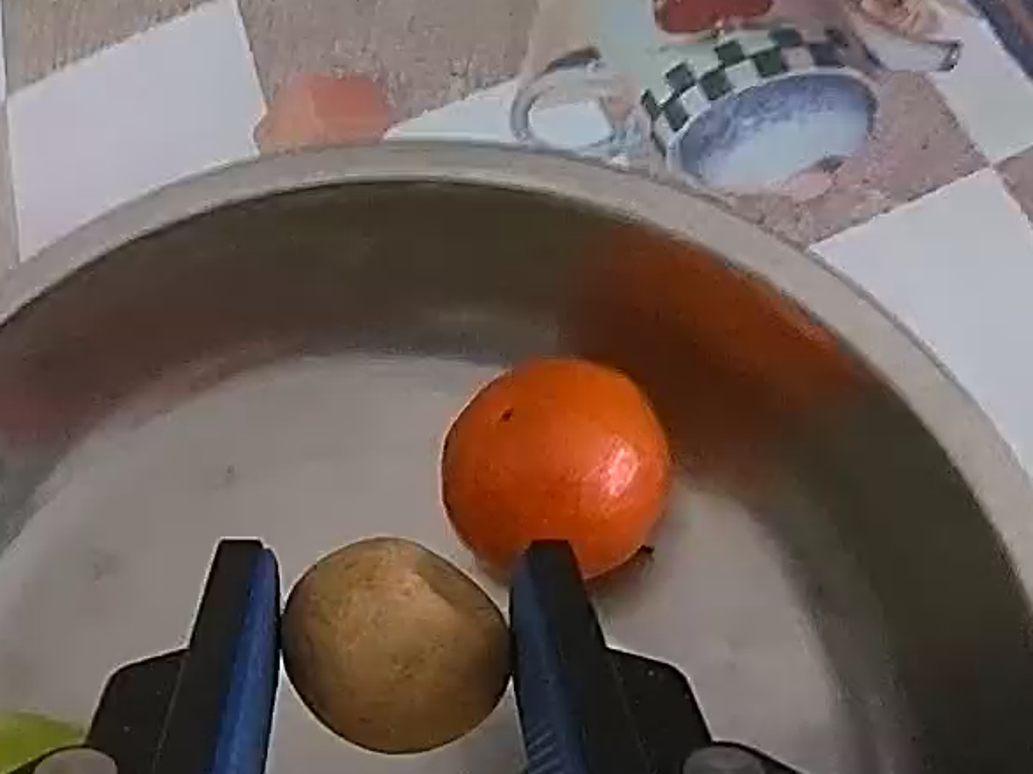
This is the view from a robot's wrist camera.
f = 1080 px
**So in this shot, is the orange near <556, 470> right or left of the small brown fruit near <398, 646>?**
right

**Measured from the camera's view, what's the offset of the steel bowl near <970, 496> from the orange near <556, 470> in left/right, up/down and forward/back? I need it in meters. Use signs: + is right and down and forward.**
[0.056, 0.002, -0.022]

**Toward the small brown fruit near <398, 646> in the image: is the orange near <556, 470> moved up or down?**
down

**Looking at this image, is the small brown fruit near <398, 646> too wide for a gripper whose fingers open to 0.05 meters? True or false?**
False

